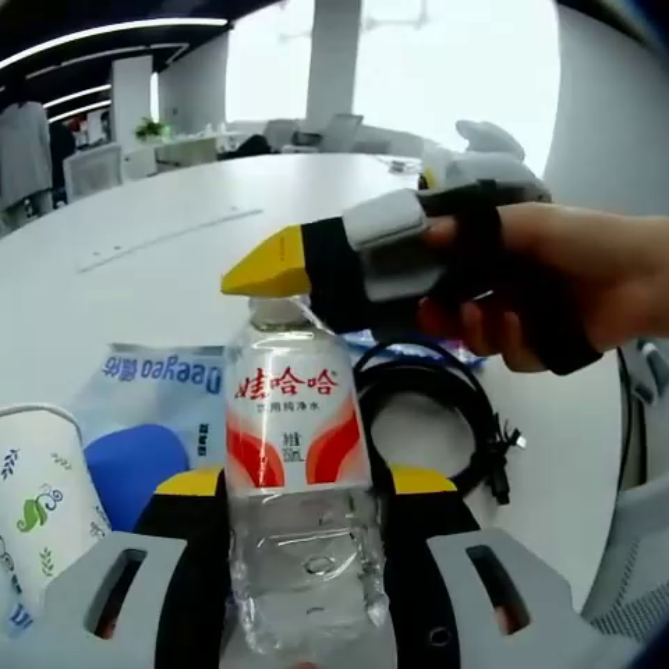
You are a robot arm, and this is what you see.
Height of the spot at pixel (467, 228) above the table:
12 cm
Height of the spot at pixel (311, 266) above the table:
9 cm
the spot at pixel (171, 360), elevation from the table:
2 cm
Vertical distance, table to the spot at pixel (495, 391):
0 cm
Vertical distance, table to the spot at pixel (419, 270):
10 cm
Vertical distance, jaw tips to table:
3 cm
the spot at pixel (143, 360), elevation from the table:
2 cm
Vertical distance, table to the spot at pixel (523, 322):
9 cm
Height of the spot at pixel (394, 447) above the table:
0 cm
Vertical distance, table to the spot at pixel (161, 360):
2 cm
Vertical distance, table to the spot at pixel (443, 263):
10 cm
